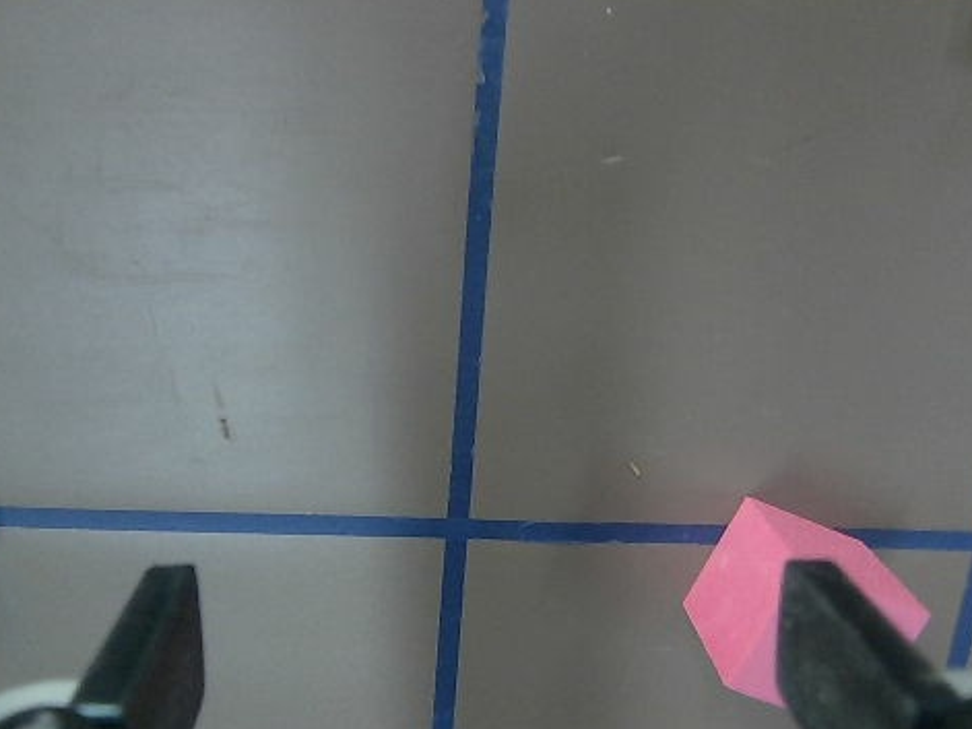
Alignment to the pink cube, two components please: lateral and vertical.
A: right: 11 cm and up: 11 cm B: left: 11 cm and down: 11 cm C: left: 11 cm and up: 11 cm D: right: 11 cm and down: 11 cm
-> D
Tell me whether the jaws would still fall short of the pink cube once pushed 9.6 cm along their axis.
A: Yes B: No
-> A
